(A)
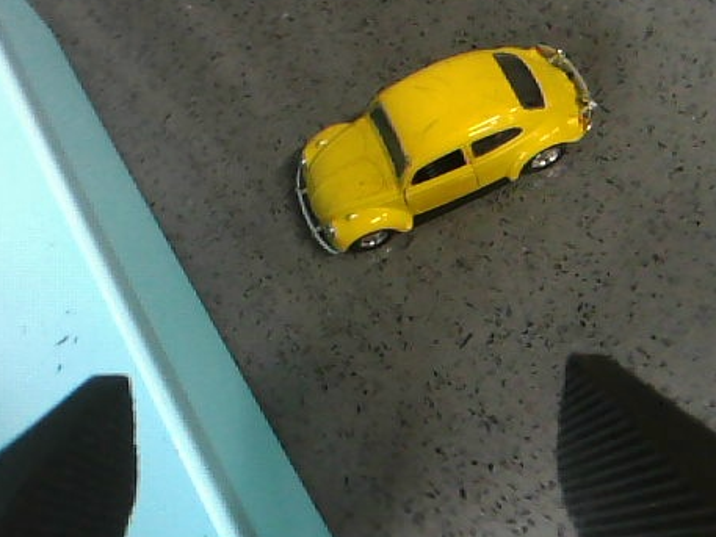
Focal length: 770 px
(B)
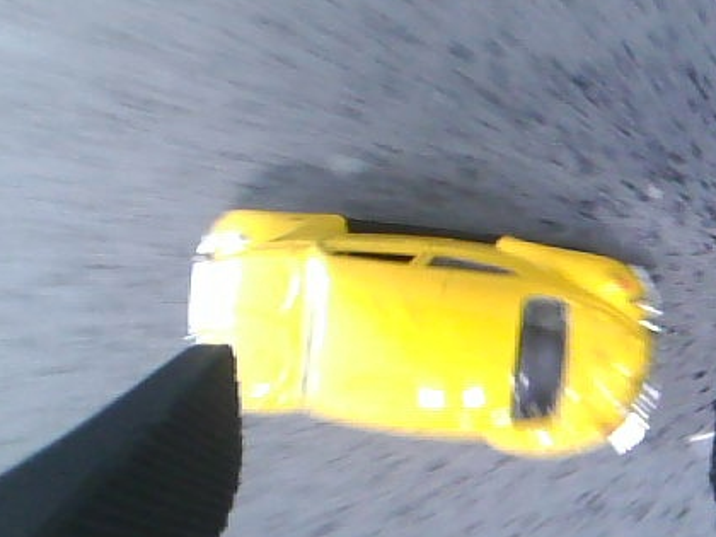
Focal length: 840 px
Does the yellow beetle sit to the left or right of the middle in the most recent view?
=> Right.
